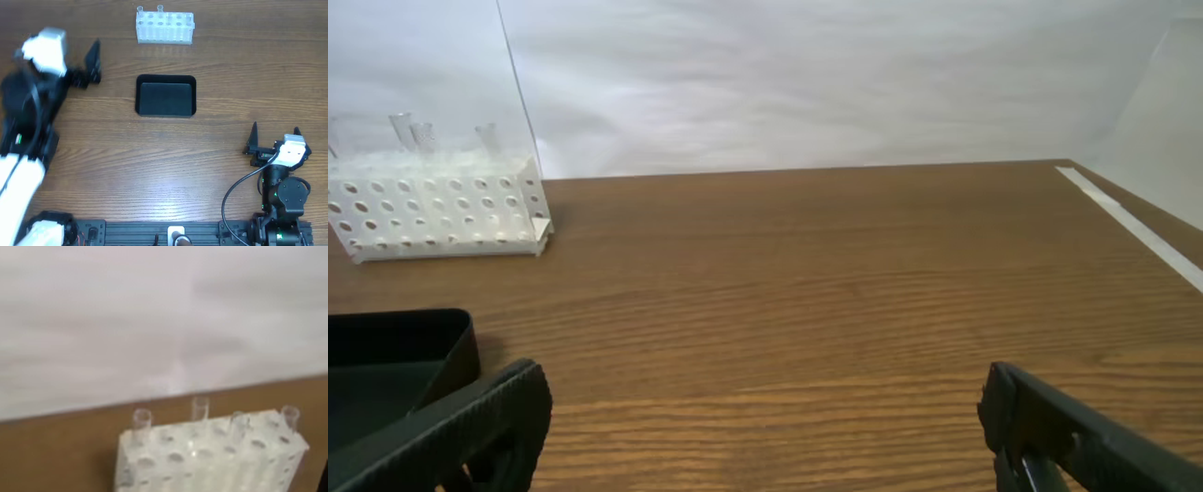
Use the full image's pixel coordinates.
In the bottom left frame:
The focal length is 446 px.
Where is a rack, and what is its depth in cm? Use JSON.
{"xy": [209, 471], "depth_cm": 41.4}
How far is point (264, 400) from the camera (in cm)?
62.0
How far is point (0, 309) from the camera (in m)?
0.480
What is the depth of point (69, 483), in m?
0.489
